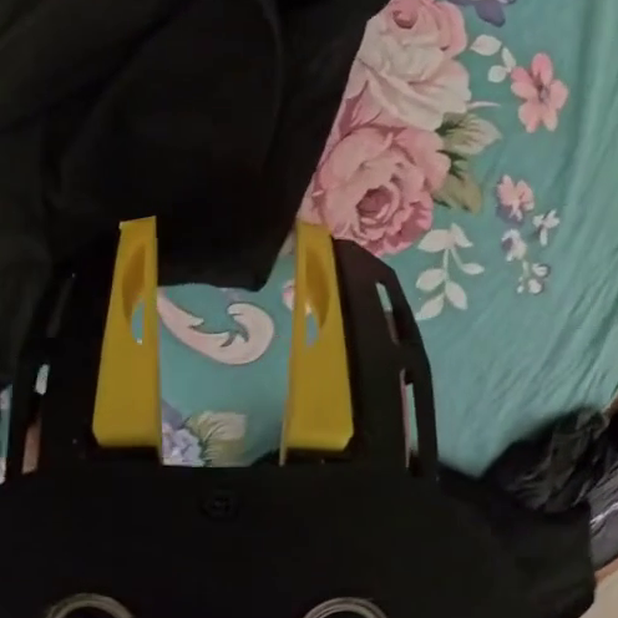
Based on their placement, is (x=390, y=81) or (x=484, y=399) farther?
(x=484, y=399)

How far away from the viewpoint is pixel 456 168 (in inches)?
7.03

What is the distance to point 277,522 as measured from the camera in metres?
0.051

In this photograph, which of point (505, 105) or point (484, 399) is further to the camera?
point (484, 399)

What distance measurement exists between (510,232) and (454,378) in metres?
0.103

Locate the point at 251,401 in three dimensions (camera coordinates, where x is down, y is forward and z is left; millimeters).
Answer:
(64, 236, 37)

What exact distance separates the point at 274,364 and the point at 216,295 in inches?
2.30

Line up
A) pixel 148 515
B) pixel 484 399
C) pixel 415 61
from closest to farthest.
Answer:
1. pixel 148 515
2. pixel 415 61
3. pixel 484 399

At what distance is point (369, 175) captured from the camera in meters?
0.176

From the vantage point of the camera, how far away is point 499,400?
256mm

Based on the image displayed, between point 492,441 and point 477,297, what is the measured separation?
14.3 cm

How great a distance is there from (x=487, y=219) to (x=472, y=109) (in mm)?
63

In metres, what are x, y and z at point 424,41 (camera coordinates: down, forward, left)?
(-0.133, 0.147, -0.071)

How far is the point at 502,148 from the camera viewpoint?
0.175 metres

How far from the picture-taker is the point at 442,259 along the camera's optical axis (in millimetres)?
201

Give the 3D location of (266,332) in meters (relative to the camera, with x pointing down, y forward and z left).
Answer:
(0.014, 0.213, 0.026)

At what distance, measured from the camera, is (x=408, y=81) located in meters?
0.156

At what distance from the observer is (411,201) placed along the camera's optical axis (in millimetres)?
184

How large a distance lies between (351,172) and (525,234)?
11.9 centimetres

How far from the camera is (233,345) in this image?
21.6 centimetres

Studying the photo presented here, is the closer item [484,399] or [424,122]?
[424,122]

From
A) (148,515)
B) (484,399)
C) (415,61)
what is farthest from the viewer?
(484,399)

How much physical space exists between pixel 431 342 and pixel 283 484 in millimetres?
190
